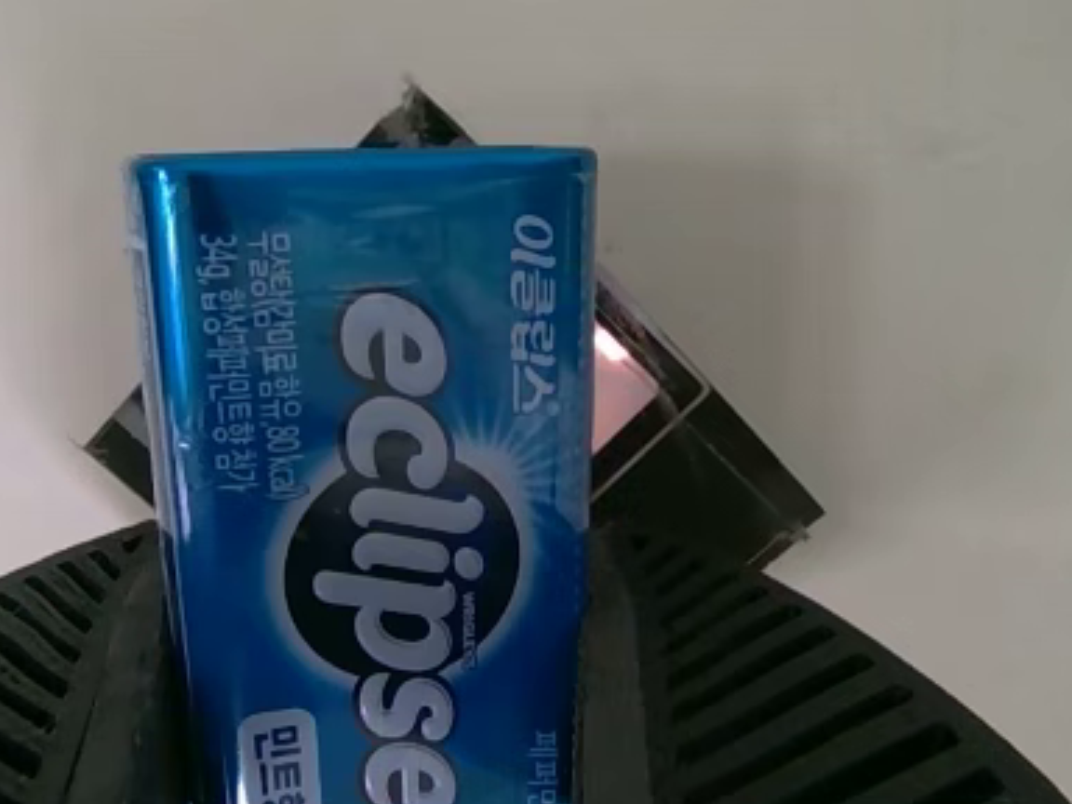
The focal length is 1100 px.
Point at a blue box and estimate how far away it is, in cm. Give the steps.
Pixel: (369, 316)
Edges: (166, 564), (582, 557)
Apparent size = √((582 - 166)² + (564 - 557)²) = 416 px
Real size ≈ 3.7 cm
Distance = focal length × real size / apparent size = 1100 × 3.7 / 416 = 9.8 cm
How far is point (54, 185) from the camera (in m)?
0.127
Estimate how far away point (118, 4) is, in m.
0.120
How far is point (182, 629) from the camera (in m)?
0.096
